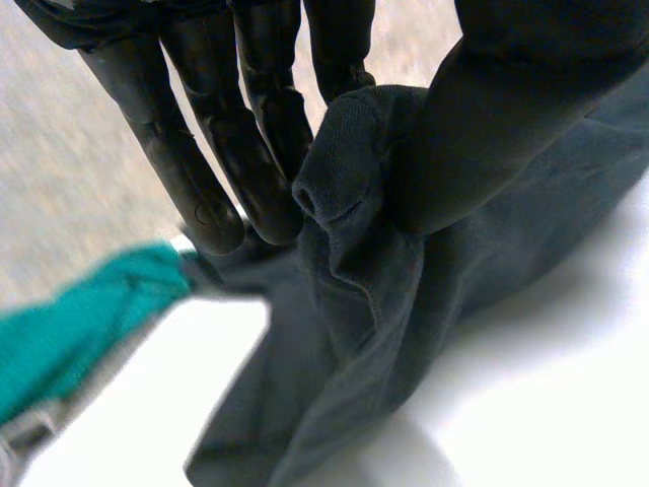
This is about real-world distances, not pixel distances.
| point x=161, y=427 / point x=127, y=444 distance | 2.6cm |
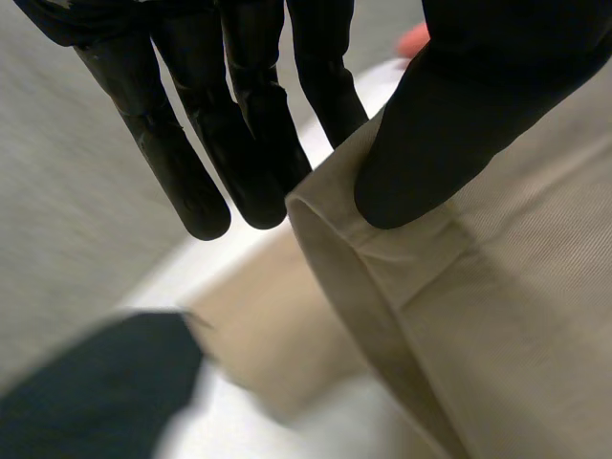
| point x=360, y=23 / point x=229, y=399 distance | 96.5cm |
